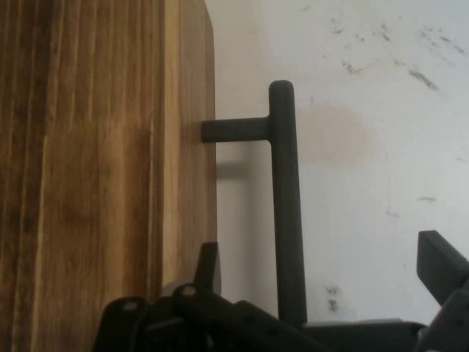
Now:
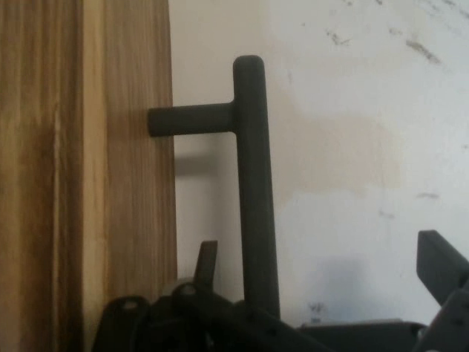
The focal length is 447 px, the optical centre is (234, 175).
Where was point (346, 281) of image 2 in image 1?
[357, 269]
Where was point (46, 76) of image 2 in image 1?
[144, 92]
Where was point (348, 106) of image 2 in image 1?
[360, 123]
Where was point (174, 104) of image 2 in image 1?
[218, 118]
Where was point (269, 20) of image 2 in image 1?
[294, 52]
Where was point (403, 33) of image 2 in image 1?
[406, 64]
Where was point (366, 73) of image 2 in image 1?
[376, 96]
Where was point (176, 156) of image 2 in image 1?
[217, 162]
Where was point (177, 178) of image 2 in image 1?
[218, 180]
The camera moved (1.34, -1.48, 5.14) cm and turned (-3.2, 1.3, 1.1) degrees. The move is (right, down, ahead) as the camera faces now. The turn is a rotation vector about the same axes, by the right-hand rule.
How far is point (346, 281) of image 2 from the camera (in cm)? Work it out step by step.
In image 1: (357, 269)
Lens distortion: small
Without the rotation = (357, 269) rotated by (3.2, -1.3, -1.1) degrees = (347, 240)
Parallax in y = 240 − 281 = -41 px
Pixels from centre = 240 − 175 = 65 px
Depth = (focal length × move down − pixels from centre × move ahead) ÷ parallax = (447 × (-1.48) − 65 × 5.14) ÷ (-41) = (-661.56 − 334.1) ÷ (-41) = -995.66 ÷ (-41) = 24.3 cm
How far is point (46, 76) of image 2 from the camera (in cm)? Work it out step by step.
In image 1: (144, 92)
Lens distortion: small
Without the rotation = (144, 92) rotated by (3.2, -1.3, -1.1) degrees = (130, 67)
Parallax in x = 130 − 46 = 84 px
Pixels from centre = 130 − 234 = -104 px
Depth = (focal length × move right − pixels from centre × move ahead) ÷ parallax = (447 × 1.34 − (-104) × 5.14) ÷ 84 = (598.98 − (-534.56)) ÷ 84 = 1133.54 ÷ 84 = 13.5 cm
